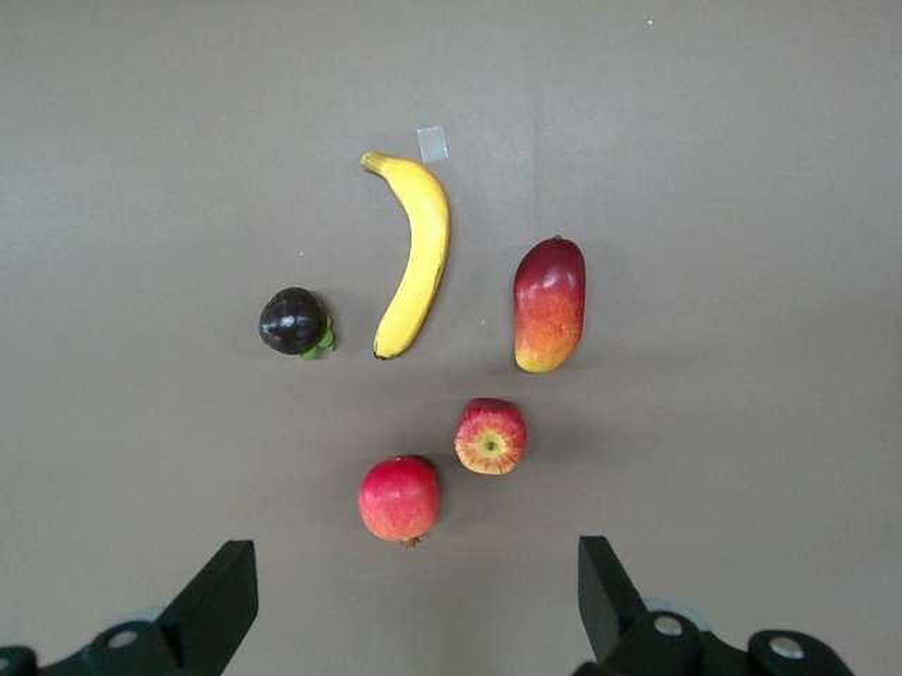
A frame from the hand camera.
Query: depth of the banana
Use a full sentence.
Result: The z-distance from the camera to the banana is 48.5 cm.
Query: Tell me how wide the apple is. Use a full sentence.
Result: The apple has a width of 6.4 cm.
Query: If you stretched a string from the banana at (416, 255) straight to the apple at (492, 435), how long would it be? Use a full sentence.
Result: The banana and the apple sit about 17.3 cm from each other.
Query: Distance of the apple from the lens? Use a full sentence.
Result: Seen from the camera, the apple lies at a depth of 48.4 cm.
